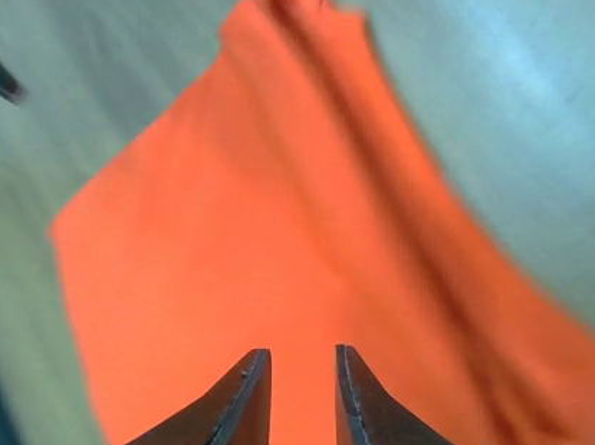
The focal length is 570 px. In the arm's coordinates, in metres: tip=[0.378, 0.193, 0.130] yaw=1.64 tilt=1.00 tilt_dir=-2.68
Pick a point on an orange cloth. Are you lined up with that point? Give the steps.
Orange cloth: at (282, 214)
Where the gripper would land if lowered vertically: (417, 338)
Gap right in the image ≈ -0.067 m
Gap up in the image ≈ 0.054 m
Image right, in the arm's axes = (cos(yaw), sin(yaw)) = (cos(1.64), sin(1.64)) = (-0.069, 0.998)
Image up, in the arm's axes = (-sin(yaw), cos(yaw)) = (-0.998, -0.069)
Move = gap right * image right + gap up * image up = -0.067 * (-0.069, 0.998) + 0.054 * (-0.998, -0.069) = (-0.049, -0.071) m
New position = tip + move = (0.378, 0.193) + (-0.049, -0.071) = (0.329, 0.122) m
Distance to move = sqrt((-0.049)^2 + (-0.071)^2) = 0.086 m
Lined up (within 0.02 m)? 0.086 >= 0.02, so no
